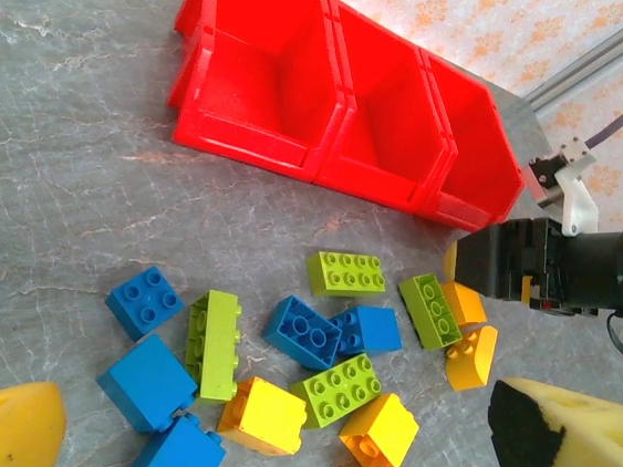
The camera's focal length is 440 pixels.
Q1. If you cropped rows off the top of the photo one at a time, which of the narrow lime green brick at x=338, y=273 or the yellow square brick at x=265, y=417 would disappear first?
A1. the narrow lime green brick

Q2. If your eyes travel down the frame, which of the yellow square brick at x=265, y=417 or the narrow lime green brick at x=338, y=273 is the final one they meet?
A2. the yellow square brick

